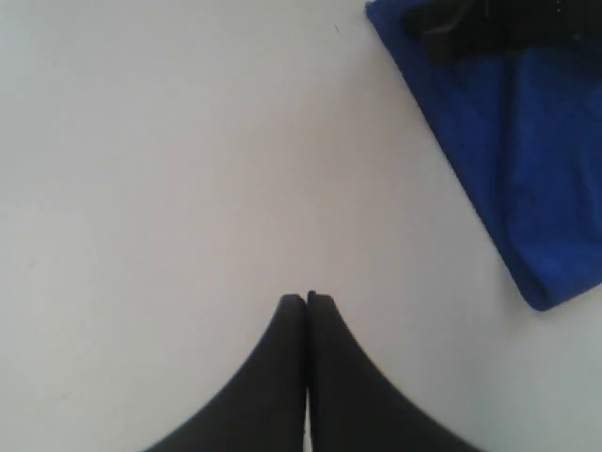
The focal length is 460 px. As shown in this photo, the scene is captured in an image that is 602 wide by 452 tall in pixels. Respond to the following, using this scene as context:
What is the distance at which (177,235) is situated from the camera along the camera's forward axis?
324 millimetres

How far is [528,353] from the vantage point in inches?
13.85

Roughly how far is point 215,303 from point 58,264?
0.345 feet

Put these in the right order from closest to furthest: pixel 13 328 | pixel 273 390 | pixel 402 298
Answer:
pixel 273 390 → pixel 13 328 → pixel 402 298

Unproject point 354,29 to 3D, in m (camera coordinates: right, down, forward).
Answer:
(0.045, -0.145, 0.384)

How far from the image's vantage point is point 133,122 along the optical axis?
33.6cm

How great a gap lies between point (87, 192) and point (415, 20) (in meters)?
0.273

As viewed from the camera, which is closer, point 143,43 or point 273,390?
point 273,390

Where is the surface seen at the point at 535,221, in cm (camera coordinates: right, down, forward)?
(18.6, 1.3, 36.8)

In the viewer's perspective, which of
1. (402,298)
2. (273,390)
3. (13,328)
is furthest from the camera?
(402,298)

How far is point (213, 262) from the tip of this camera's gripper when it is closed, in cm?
21.4

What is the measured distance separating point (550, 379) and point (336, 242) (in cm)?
19.1

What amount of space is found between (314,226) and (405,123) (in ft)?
0.378

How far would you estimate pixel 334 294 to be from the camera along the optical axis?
335 millimetres

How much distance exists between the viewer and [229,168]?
341mm

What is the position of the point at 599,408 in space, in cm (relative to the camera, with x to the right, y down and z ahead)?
(22.7, 15.3, 35.3)

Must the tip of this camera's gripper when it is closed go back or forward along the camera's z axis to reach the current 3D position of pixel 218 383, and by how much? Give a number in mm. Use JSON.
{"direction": "forward", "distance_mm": 188}

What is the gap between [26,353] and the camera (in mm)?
292

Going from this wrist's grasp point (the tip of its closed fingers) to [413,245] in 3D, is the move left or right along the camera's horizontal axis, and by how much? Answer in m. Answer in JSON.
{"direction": "right", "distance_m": 0.086}

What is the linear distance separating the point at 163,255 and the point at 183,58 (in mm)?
149

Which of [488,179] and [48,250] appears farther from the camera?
[488,179]

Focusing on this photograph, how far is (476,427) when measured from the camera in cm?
33.2

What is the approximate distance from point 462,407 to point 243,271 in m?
0.184

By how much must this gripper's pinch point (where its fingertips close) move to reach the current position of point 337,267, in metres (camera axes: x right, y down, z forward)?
(0.026, 0.014, 0.220)

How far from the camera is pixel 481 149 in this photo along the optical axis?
1.224 ft

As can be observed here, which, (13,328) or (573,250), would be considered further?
(573,250)

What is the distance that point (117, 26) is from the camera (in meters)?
0.348
